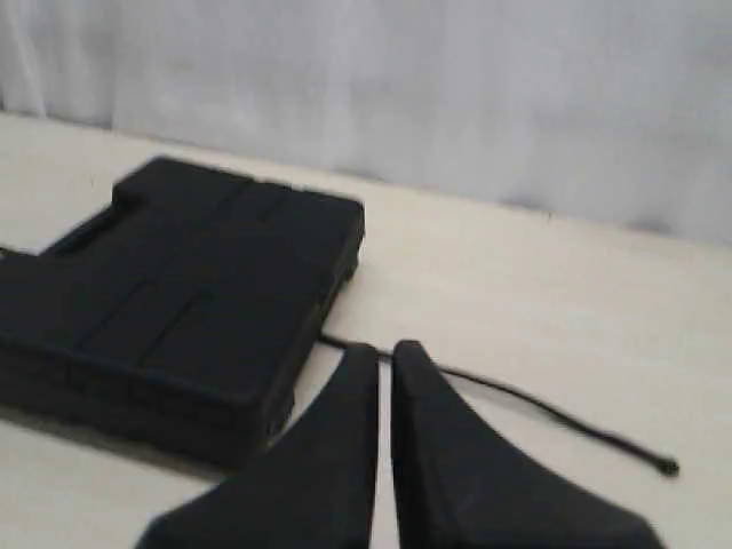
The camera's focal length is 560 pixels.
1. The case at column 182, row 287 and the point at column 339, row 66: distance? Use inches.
14.4
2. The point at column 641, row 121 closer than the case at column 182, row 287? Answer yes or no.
no
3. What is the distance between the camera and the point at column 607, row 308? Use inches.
21.1
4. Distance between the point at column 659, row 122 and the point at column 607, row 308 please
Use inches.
8.1
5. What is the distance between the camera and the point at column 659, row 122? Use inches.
23.0
